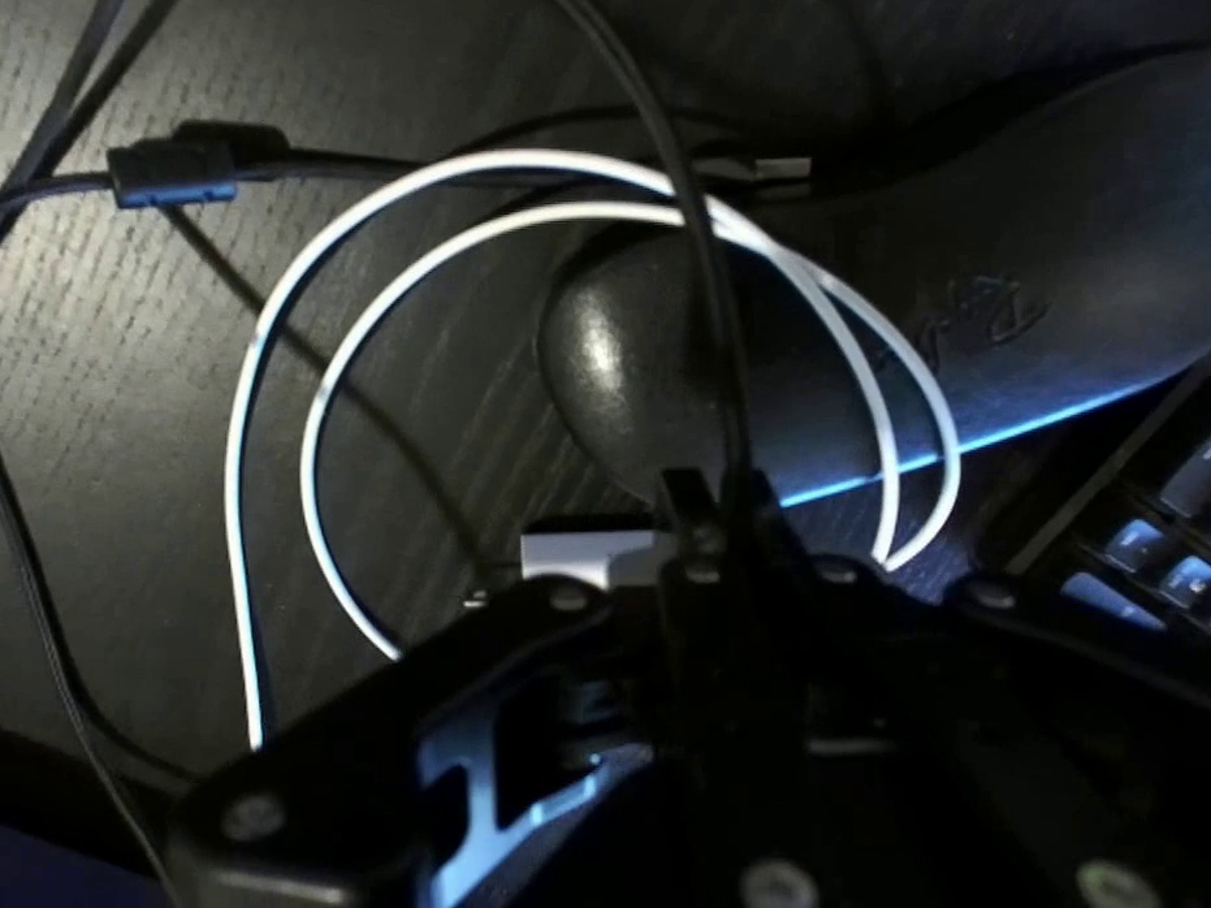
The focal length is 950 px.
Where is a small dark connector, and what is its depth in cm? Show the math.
Position in the image: (168, 171)
Edges: (112, 178), (233, 166)
Size in the image = √((233 - 112)² + (178 - 166)²) = 122 px
True size ≈ 2.5 cm
Distance from the camera = focal length · true size / size in the image = 950 · 2.5 / 122 = 19.5 cm
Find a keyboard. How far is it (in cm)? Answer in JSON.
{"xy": [1192, 526], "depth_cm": 24.6}
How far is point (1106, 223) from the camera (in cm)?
19.8
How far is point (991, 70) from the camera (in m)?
0.227
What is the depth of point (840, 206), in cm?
19.4
